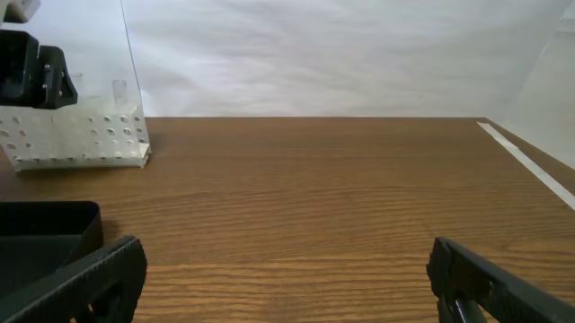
- the tray near column 45, row 224 side-to-side offset from the fingertips: 27.0 cm left
- tool tip to the rack near column 76, row 139: 44.3 cm
- jaw tips to the tray near column 45, row 224 forward along the gripper's axis: 14.0 cm
